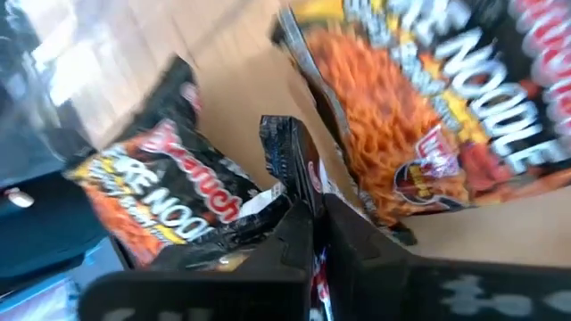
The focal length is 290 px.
Q1. For the log: distance between the surface at (133, 125) and the surface at (435, 30)?
A1. roughly 0.148 meters

Q2. Check: the surface at (383, 110) nearer than 0.08 meters to camera?
A2. no

Q3. Please tell me the depth of the surface at (69, 28) as seen from the camera.
A3. roughly 0.216 meters

Q4. If I'm looking through this camera, how far away is the surface at (547, 258)?
A4. roughly 0.139 meters

Q5. Can you estimate how far the surface at (69, 28) is from the surface at (556, 242)?
A5. roughly 0.333 meters

Q6. How much distance separates the camera from the surface at (396, 14)?
A6. roughly 0.102 meters

Q7. is the camera less than 0.21 meters away from the surface at (435, 30)
A7. yes

